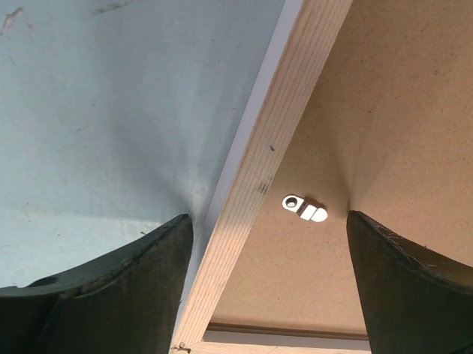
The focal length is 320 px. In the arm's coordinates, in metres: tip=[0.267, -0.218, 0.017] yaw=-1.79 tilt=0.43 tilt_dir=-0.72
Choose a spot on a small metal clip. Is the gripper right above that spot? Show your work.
Small metal clip: at (305, 208)
Spot straight below the gripper: (262, 207)
Offset right in the picture ≈ 0.022 m
Offset up in the picture ≈ -0.002 m
Picture right, in the arm's axes = (cos(yaw), sin(yaw)) = (cos(-1.79), sin(-1.79)) = (-0.217, -0.976)
Picture up, in the arm's axes = (-sin(yaw), cos(yaw)) = (0.976, -0.217)
Move = offset right * picture right + offset up * picture up = 0.022 * (-0.217, -0.976) + (-0.002) * (0.976, -0.217) = (-0.007, -0.021) m
Target = tip + move = (0.267, -0.218) + (-0.007, -0.021) = (0.260, -0.239) m
Length of the move = sqrt((-0.007)^2 + (-0.021)^2) = 0.022 m
Lined up (within 0.02 m)? 0.022 >= 0.02, so no
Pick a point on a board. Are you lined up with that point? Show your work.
Board: at (438, 112)
Spot straight below the gripper: (262, 207)
Offset right in the picture ≈ 0.085 m
Offset up in the picture ≈ 0.042 m
Picture right, in the arm's axes = (cos(yaw), sin(yaw)) = (cos(-1.79), sin(-1.79)) = (-0.217, -0.976)
Picture up, in the arm's axes = (-sin(yaw), cos(yaw)) = (0.976, -0.217)
Move = offset right * picture right + offset up * picture up = 0.085 * (-0.217, -0.976) + 0.042 * (0.976, -0.217) = (0.023, -0.092) m
Target = tip + move = (0.267, -0.218) + (0.023, -0.092) = (0.290, -0.310) m
Length of the move = sqrt(0.023^2 + (-0.092)^2) = 0.095 m
Lined up (within 0.02 m)? 0.095 >= 0.02, so no
